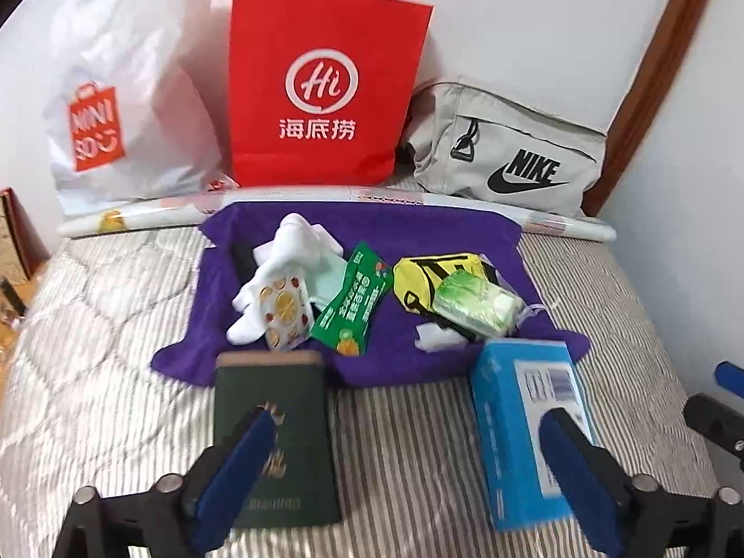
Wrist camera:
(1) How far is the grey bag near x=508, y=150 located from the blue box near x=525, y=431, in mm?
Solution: 380
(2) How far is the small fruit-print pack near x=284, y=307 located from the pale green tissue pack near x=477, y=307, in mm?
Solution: 170
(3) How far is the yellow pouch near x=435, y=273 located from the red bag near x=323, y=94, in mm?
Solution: 256
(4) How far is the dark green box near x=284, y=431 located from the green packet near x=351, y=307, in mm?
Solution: 148
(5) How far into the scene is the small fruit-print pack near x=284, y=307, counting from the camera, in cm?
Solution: 26.3
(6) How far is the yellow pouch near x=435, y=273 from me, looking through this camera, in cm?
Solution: 36.3
